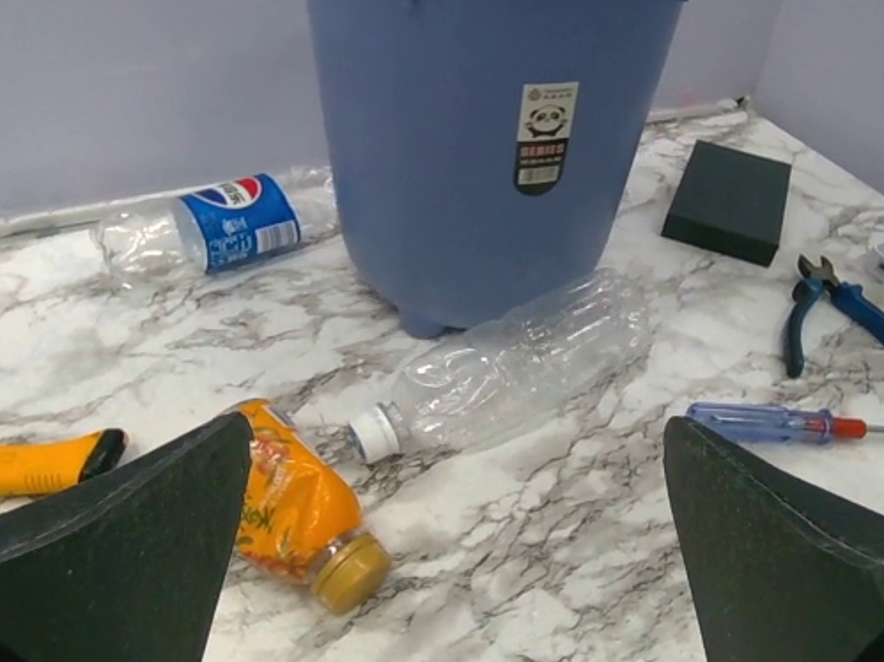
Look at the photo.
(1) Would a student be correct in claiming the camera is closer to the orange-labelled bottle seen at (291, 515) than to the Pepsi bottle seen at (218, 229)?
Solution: Yes
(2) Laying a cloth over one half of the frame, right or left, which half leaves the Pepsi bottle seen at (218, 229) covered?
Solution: Left
